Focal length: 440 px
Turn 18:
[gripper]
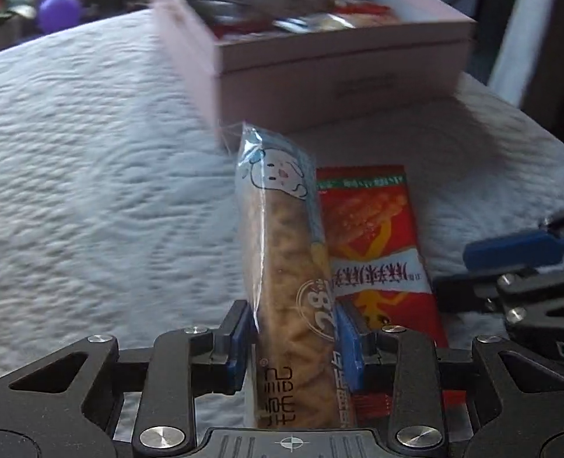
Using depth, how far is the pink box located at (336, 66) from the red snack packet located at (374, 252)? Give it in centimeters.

12.7

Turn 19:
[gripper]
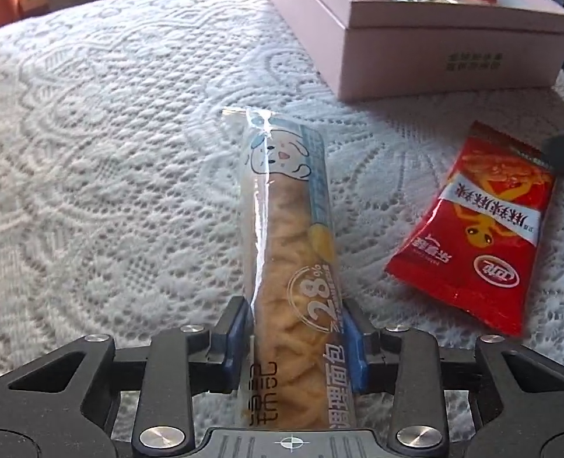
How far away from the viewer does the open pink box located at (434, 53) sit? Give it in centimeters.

25.2

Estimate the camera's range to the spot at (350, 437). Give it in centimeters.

6.4

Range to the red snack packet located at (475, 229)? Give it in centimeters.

18.7

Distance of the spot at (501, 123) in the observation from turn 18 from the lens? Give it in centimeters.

30.7

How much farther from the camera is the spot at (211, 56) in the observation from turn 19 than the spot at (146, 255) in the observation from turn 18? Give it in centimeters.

9.2

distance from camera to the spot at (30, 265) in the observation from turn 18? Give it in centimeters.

20.0

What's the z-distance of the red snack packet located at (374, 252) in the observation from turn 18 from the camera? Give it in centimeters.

18.4

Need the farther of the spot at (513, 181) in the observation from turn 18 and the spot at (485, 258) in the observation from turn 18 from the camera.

spot at (513, 181) in the observation from turn 18

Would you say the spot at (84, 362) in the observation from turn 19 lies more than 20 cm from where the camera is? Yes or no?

No

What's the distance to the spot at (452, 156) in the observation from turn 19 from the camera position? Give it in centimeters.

23.8

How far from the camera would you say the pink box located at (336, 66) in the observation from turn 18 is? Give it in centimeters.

25.0

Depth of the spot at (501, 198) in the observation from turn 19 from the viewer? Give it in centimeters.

20.1

